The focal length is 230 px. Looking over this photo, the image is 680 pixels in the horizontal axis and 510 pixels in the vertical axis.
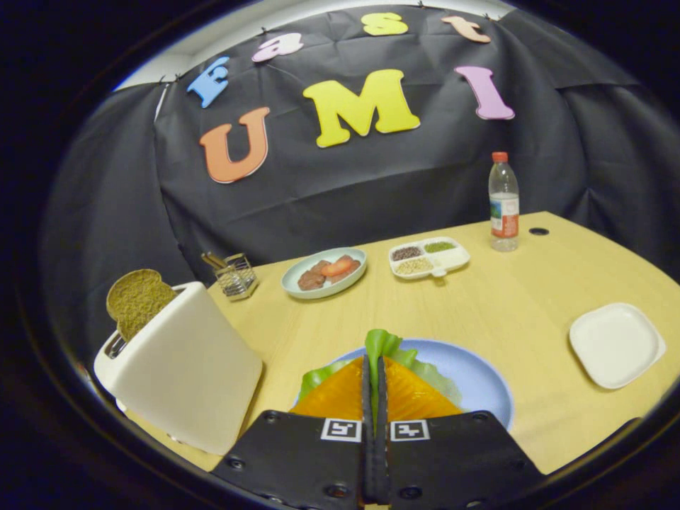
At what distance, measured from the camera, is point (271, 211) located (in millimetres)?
794

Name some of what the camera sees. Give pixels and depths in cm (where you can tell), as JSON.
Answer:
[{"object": "white toaster", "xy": [187, 369]}, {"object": "white square tray", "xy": [615, 344]}, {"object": "blue plate", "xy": [480, 382], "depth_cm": 15.0}, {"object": "water bottle", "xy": [503, 206]}, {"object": "wooden table", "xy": [505, 312], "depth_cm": 24.4}, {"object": "leafy greens", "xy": [384, 343]}]

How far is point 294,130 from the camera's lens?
2.239 ft

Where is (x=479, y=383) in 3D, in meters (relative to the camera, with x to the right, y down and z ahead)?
(0.123, 0.141, 0.150)

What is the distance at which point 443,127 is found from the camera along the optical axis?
0.594 m

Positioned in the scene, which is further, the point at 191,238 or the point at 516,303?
the point at 191,238

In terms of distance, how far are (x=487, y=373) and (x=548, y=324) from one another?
136 millimetres

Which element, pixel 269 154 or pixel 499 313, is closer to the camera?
pixel 499 313

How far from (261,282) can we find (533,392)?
66.8cm

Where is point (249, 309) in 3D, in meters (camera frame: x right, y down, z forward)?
(-0.214, 0.141, 0.486)

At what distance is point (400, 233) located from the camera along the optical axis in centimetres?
76.7

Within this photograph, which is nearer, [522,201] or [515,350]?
[515,350]

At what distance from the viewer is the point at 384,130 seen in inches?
25.35

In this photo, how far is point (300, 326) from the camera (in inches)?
14.67

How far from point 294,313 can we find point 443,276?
295 millimetres

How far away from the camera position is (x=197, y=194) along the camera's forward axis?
77.4 centimetres

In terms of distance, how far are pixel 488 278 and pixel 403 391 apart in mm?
336

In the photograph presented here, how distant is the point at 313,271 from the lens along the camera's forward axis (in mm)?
558
